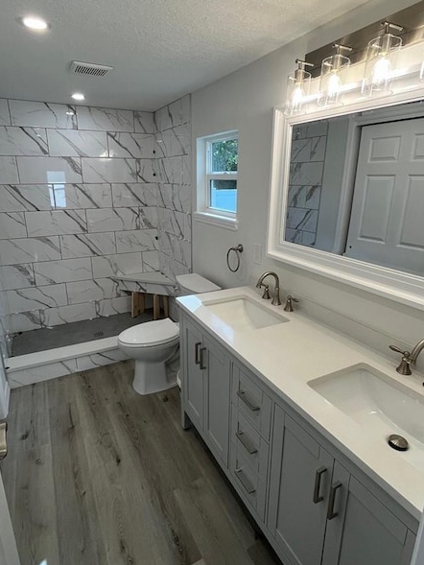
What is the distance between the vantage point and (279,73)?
1688 millimetres

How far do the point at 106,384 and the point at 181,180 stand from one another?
188cm

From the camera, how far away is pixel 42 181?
10.1 feet

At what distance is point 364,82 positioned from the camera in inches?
49.0

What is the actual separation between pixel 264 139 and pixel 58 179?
223cm

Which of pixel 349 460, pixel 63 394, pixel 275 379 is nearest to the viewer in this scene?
pixel 349 460

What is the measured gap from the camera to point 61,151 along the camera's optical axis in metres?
3.08

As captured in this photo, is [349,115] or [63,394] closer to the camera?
[349,115]

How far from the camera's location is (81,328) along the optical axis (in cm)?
338

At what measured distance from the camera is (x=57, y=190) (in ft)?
10.4

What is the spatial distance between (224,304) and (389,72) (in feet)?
4.36

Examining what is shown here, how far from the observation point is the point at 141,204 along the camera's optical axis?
11.8ft

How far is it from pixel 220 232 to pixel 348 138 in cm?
119

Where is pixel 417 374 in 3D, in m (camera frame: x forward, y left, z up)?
(1.22, -0.76, -0.34)

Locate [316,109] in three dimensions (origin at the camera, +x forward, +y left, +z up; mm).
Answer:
(1489, -489, 815)

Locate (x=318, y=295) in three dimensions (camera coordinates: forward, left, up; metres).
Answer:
(1.65, -0.54, -0.06)

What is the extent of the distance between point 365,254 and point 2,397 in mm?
2474

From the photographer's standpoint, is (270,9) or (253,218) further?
(253,218)

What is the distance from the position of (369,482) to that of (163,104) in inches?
125

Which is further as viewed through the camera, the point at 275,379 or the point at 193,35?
the point at 193,35

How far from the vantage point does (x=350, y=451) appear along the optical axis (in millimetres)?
915

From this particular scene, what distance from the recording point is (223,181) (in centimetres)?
250

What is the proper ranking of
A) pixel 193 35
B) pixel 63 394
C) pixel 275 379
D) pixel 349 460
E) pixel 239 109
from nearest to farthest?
pixel 349 460 < pixel 275 379 < pixel 193 35 < pixel 239 109 < pixel 63 394
